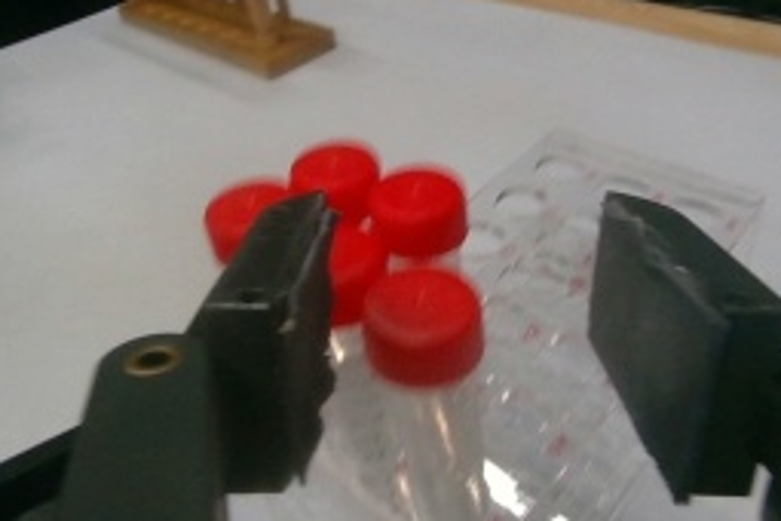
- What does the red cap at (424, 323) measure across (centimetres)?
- My estimate is 2.1 centimetres.
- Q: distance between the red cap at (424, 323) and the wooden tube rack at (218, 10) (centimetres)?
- I'd say 52.0 centimetres.
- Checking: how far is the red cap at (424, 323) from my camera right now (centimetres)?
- The depth is 12.3 centimetres.
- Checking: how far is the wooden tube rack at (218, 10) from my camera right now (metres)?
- Maybe 0.578 metres.
